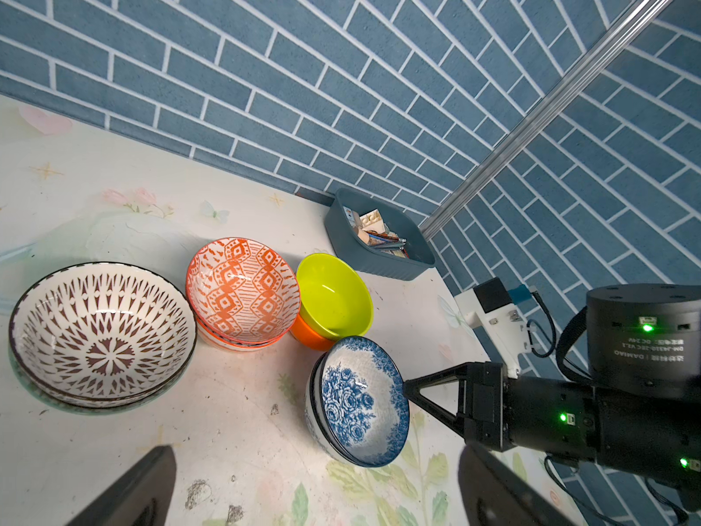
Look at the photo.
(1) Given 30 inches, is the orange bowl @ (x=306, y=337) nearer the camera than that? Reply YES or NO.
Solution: YES.
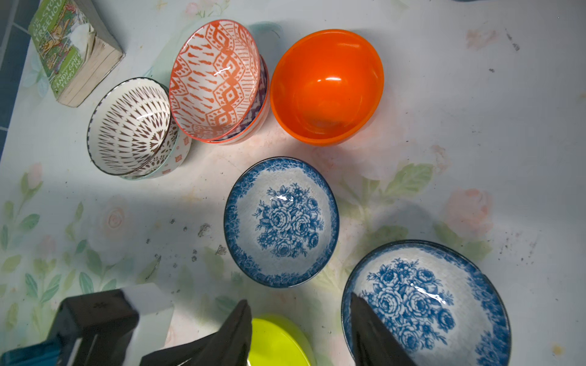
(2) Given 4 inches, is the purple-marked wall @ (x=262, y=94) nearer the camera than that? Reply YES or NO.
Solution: NO.
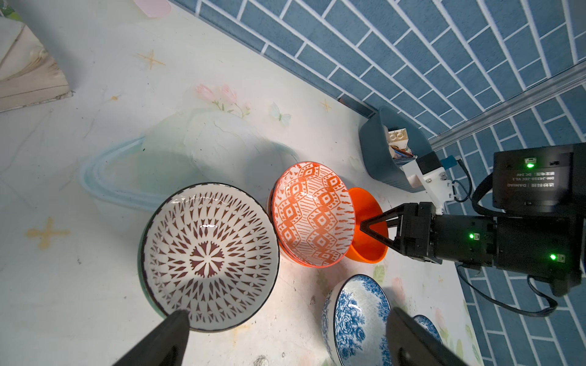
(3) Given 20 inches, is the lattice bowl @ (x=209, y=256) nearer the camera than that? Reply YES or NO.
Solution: YES.
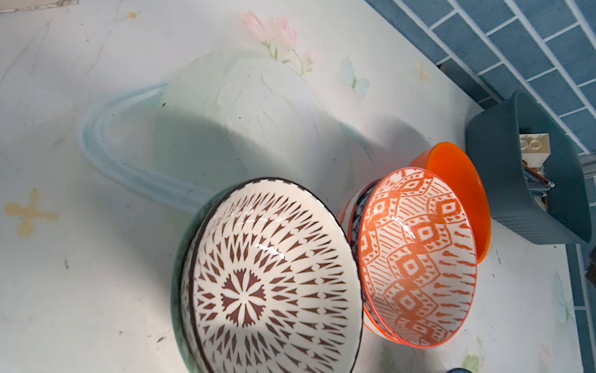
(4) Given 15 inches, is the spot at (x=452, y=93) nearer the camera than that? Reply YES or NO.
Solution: NO.
